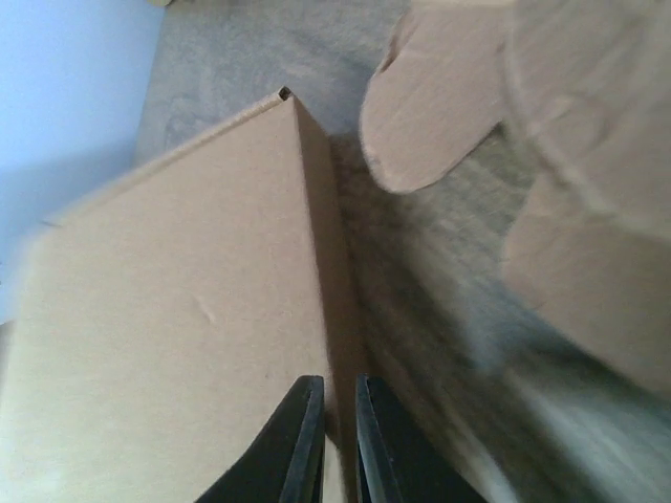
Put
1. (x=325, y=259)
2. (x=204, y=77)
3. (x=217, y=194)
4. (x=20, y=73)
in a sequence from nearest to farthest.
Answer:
1. (x=325, y=259)
2. (x=217, y=194)
3. (x=204, y=77)
4. (x=20, y=73)

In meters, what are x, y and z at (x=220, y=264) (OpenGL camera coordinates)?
(-0.039, -0.005, -0.141)

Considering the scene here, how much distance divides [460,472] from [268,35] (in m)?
0.23

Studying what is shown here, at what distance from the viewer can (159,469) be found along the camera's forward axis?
0.14 m

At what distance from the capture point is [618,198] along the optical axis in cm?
4.3

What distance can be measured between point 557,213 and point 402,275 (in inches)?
2.11

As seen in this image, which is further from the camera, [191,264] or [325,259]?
[191,264]

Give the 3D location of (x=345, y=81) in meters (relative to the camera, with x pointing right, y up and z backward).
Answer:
(0.005, 0.066, -0.159)

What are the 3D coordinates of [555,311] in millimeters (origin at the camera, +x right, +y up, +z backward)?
(36, -10, -67)

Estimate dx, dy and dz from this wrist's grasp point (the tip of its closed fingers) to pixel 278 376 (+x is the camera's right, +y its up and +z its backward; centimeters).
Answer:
(-1.7, -0.1, -2.1)

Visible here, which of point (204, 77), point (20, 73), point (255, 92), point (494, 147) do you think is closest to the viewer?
point (494, 147)

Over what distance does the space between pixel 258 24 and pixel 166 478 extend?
9.50 inches

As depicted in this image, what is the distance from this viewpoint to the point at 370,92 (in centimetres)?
11.2

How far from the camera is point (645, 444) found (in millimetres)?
68

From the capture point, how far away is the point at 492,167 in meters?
0.10

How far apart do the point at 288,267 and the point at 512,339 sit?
0.06 m

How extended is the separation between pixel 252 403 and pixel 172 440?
0.04 meters

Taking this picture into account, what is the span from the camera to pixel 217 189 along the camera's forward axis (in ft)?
0.49

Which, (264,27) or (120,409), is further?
(264,27)

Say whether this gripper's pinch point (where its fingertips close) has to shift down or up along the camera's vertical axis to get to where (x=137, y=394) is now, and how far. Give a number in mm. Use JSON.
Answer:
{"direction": "down", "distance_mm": 20}

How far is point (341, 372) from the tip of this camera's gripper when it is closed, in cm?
1.4

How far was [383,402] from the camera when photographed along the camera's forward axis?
0.08 m

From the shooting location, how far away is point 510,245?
0.08 m

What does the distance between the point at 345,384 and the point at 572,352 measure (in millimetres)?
54

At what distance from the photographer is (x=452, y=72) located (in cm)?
9.7

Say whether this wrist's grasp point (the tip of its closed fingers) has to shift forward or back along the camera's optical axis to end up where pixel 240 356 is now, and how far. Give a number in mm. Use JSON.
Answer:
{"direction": "forward", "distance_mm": 32}

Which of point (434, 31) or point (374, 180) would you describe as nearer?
point (434, 31)
